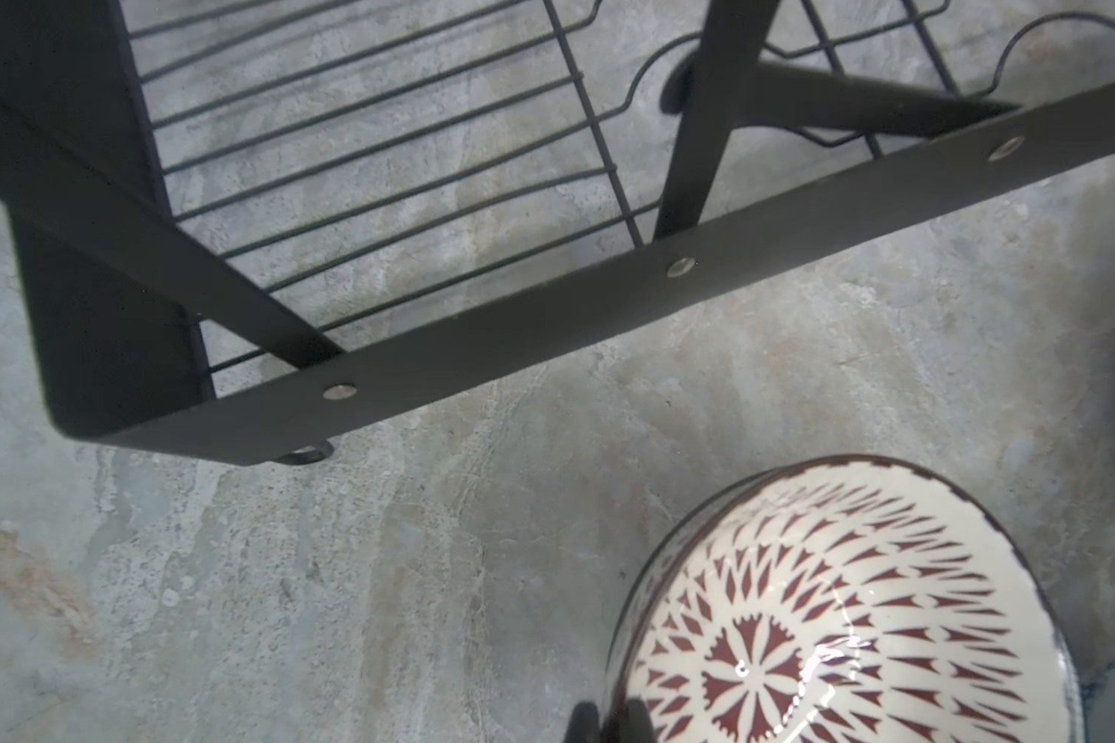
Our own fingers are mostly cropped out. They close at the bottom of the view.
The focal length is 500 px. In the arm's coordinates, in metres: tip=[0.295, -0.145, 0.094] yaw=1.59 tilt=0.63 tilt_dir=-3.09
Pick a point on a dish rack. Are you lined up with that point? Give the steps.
Dish rack: pixel (341, 194)
Going straight down, the gripper lands at: (607, 638)
Error right in the picture ~ -0.103 m
Error up in the picture ~ 0.156 m
Picture right, in the arm's axes = (cos(yaw), sin(yaw)) = (cos(1.59), sin(1.59)) = (-0.019, 1.000)
Picture up, in the arm's axes = (-sin(yaw), cos(yaw)) = (-1.000, -0.019)
Move = error right * picture right + error up * picture up = -0.103 * (-0.019, 1.000) + 0.156 * (-1.000, -0.019) = (-0.154, -0.106) m
Target = tip + move = (0.295, -0.145) + (-0.154, -0.106) = (0.141, -0.251) m
Distance to move = sqrt((-0.154)**2 + (-0.106)**2) = 0.187 m
Lined up (within 0.02 m)? 0.187 >= 0.02, so no
